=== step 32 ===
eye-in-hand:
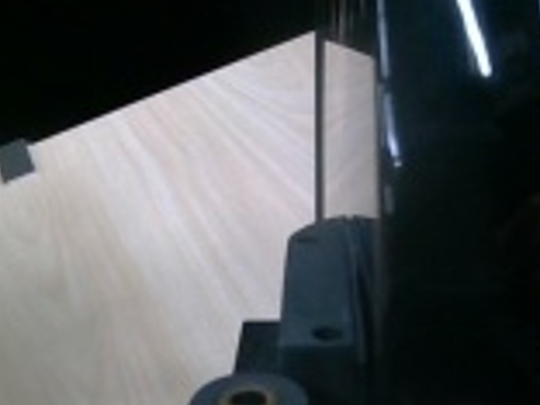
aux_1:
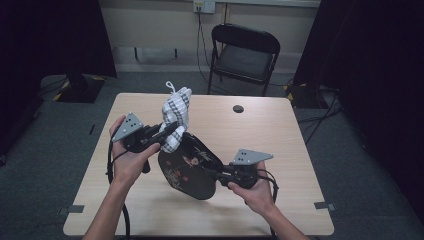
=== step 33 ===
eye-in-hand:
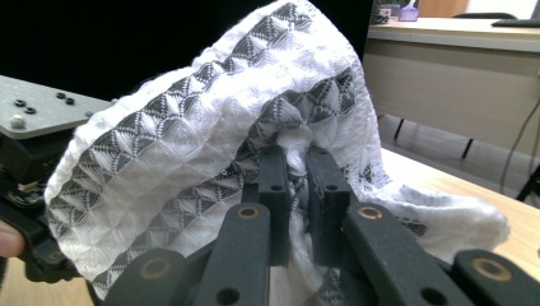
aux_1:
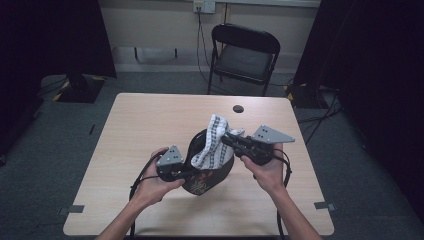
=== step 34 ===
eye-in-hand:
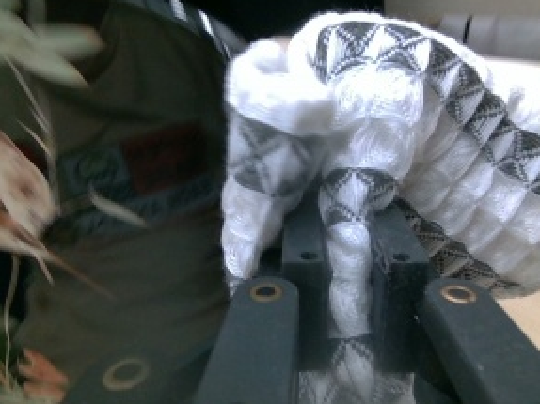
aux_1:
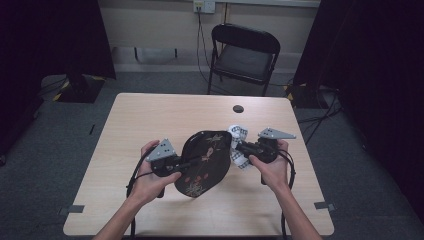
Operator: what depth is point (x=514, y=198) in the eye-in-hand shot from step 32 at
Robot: About 6.2 cm from the camera.
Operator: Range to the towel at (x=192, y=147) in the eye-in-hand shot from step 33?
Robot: Looks like 9.7 cm.
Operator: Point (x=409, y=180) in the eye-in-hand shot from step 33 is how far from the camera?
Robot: It's 45.5 cm away.
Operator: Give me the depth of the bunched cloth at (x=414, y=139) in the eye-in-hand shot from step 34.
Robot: Looks like 8.8 cm.
